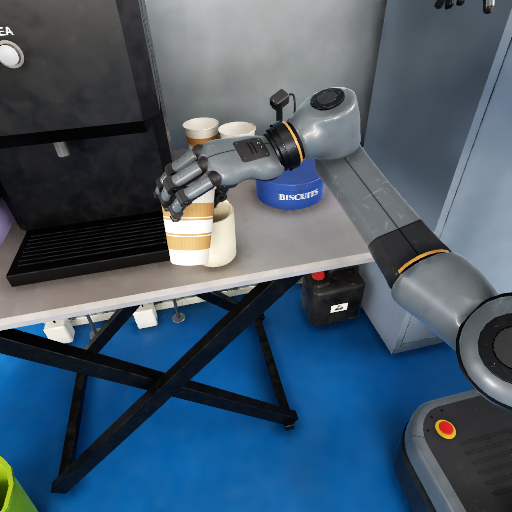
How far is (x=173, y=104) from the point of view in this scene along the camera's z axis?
1.090 m

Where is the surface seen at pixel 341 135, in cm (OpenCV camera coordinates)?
(10.8, -15.3, 45.4)

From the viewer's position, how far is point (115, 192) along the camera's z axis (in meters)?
0.696

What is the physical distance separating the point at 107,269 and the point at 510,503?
973mm

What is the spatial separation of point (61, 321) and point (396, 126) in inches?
55.37

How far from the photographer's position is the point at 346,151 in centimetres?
47.7

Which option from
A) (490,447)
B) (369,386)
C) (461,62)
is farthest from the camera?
(369,386)

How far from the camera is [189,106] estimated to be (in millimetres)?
1104

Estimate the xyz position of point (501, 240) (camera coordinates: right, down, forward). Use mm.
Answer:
(745, -47, 1086)

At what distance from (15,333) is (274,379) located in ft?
2.690

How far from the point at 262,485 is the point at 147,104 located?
41.10 inches

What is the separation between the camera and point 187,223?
0.498 metres

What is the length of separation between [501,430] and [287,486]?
1.930 feet

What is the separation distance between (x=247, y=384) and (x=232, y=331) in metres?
0.607

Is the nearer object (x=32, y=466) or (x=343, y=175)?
(x=343, y=175)

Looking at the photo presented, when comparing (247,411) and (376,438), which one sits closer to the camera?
(247,411)

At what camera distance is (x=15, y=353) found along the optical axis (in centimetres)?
70.7

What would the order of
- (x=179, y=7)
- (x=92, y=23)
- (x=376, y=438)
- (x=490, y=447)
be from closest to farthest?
(x=92, y=23)
(x=490, y=447)
(x=179, y=7)
(x=376, y=438)

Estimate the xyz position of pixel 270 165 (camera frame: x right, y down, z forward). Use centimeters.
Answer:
(1.9, -11.6, 45.7)

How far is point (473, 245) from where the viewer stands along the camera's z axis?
107.1 cm

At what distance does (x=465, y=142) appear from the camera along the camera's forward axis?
0.836 meters

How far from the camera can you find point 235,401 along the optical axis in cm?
100.7

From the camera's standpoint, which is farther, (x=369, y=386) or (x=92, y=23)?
(x=369, y=386)
